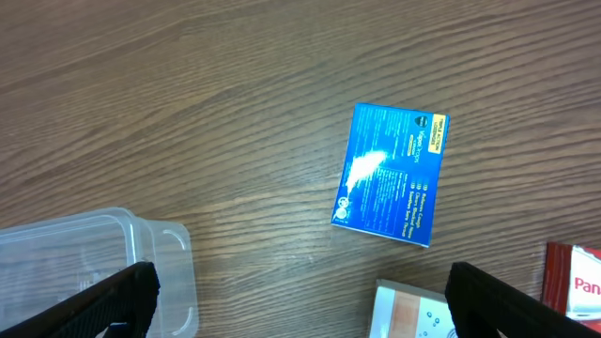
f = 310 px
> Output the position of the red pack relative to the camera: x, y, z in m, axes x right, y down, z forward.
(0.204, 0.084, 0.223)
